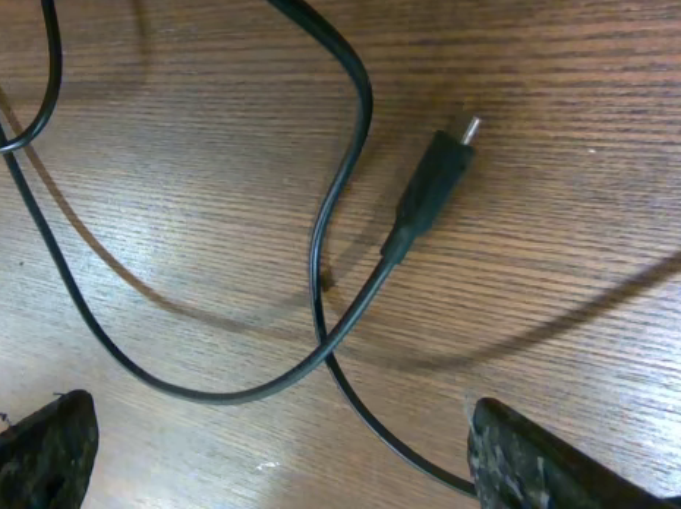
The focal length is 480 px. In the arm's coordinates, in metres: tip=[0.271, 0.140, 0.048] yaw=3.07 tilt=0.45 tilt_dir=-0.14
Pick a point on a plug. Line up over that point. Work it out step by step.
Plug: pixel (448, 155)
Spot straight below the gripper: (369, 298)
Error right in the picture ≈ 0.018 m
Error up in the picture ≈ 0.044 m
Picture right, in the arm's axes = (cos(yaw), sin(yaw)) = (cos(3.07), sin(3.07)) = (-0.997, 0.072)
Picture up, in the arm's axes = (-sin(yaw), cos(yaw)) = (-0.072, -0.997)
Move = error right · picture right + error up · picture up = 0.018 · (-0.997, 0.072) + 0.044 · (-0.072, -0.997) = (-0.021, -0.043) m
Goal = tip + move = (0.271, 0.140) + (-0.021, -0.043) = (0.250, 0.097) m
Length of the move = √((-0.021)² + (-0.043)²) = 0.048 m
Lined up before moving (within 0.02 m)? 0.048 ≥ 0.02, so no
